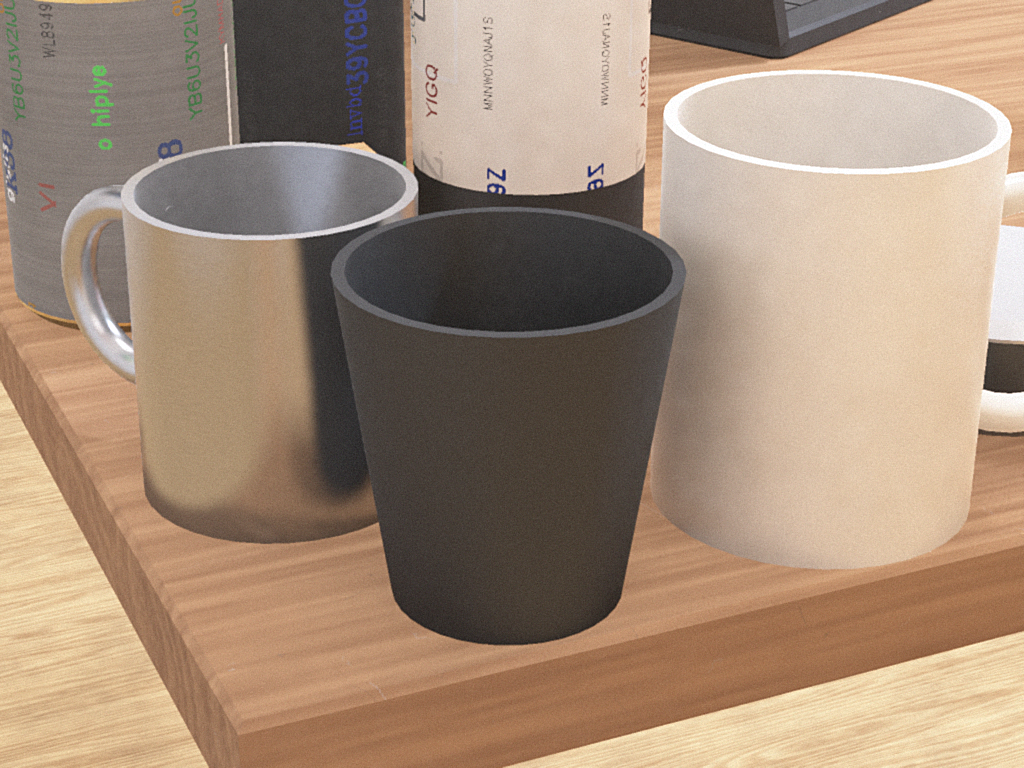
<question>Depth to the spot at 907,491, please. (in inches) Number only.</question>
<answer>19.7</answer>
<question>How far is the mug near 240,331 from me, looking through this camera, in inches? Number only.</question>
<answer>19.3</answer>
<question>Give me the depth of the spot at 652,217. (in inches) Number only.</question>
<answer>28.9</answer>
<question>farther from camera: the spot at 835,78 or the cup near 507,415?</question>
<answer>spot at 835,78</answer>
<question>i need the depth for the spot at 200,763
(in inches) Number only.</question>
<answer>79.8</answer>
